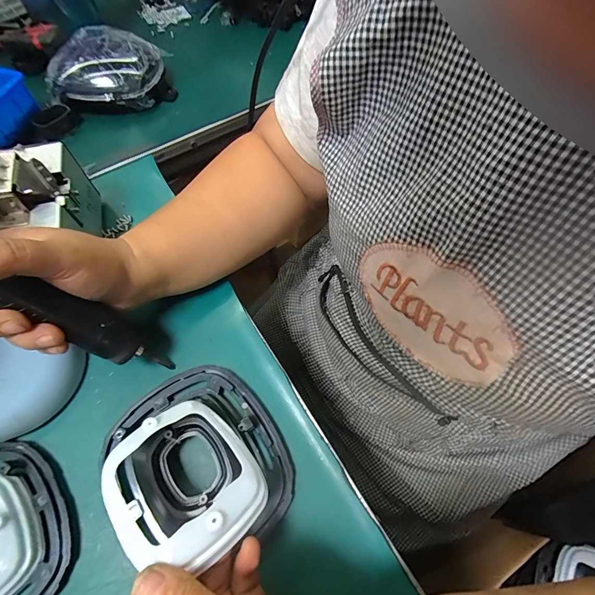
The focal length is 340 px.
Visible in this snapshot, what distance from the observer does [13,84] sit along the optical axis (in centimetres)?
39.8

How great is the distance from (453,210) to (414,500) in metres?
0.388

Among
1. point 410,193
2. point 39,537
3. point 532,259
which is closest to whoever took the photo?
point 532,259

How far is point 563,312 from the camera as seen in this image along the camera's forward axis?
173 millimetres

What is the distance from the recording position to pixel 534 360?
19.9 centimetres

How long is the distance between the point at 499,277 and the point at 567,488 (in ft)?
1.289

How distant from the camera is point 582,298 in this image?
16.4 centimetres

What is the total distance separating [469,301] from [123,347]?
0.824ft

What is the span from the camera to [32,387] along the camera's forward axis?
0.278m

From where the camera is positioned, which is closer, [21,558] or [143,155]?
[21,558]

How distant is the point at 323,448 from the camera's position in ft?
0.927

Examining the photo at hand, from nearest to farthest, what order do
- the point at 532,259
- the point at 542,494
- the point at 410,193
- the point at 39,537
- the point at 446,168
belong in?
the point at 532,259 → the point at 446,168 → the point at 410,193 → the point at 39,537 → the point at 542,494

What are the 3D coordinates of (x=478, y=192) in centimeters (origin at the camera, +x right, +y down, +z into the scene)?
(9.8, -5.7, 18.4)

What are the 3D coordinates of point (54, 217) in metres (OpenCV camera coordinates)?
(-0.206, -0.068, 0.288)

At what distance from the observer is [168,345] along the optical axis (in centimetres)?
31.5

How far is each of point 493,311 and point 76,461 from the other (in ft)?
1.101

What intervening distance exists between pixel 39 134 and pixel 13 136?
0.027 meters

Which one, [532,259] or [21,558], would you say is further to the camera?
[21,558]

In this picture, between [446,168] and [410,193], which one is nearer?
[446,168]

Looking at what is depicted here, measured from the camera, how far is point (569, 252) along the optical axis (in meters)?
0.166

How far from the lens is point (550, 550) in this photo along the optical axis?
1.587 ft

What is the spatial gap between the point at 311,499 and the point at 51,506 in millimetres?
201

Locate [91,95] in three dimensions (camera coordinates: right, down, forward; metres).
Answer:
(-0.260, -0.256, 0.430)
